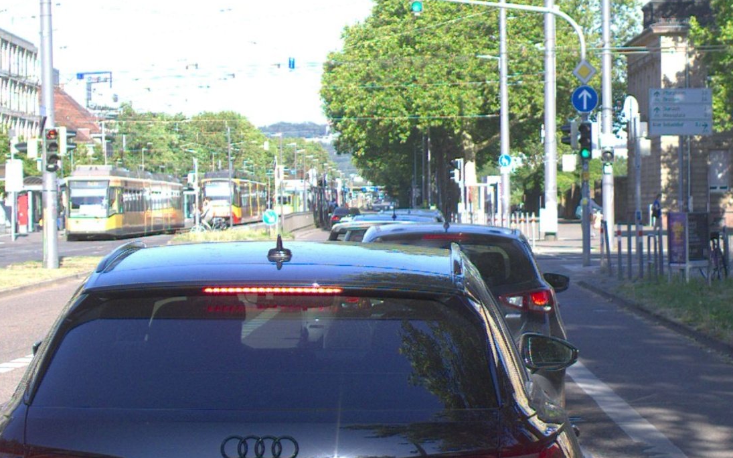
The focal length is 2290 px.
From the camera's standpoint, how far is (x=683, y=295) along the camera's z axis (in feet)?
110

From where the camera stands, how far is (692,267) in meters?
36.9

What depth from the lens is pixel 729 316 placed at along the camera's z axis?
28893 millimetres

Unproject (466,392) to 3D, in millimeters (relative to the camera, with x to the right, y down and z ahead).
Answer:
(264, 427, 6019)

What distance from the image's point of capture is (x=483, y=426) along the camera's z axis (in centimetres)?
600

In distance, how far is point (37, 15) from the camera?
51.2m

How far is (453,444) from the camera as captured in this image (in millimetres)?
5950

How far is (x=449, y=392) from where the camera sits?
19.7 feet

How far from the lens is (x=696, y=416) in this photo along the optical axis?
58.0ft

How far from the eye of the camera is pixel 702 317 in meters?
29.3
